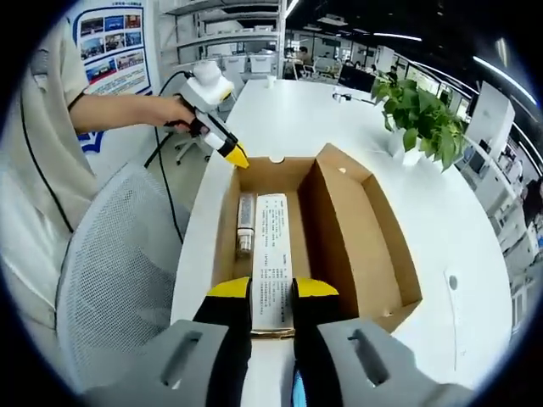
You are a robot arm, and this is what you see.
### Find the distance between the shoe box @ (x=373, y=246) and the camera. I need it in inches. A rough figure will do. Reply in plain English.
Close to 10 inches.

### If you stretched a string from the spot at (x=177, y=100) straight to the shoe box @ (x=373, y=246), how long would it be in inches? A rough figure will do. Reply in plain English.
About 16 inches apart.

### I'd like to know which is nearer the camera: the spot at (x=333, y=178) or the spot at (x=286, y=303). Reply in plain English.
The nearer one is the spot at (x=286, y=303).

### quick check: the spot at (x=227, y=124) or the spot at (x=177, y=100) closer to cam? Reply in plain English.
Should be the spot at (x=177, y=100).

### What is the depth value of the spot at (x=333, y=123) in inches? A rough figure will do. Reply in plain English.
It's about 26 inches away.

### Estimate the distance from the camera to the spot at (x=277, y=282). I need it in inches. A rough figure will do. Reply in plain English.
Around 4 inches.

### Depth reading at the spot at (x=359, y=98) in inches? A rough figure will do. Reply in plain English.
41 inches.

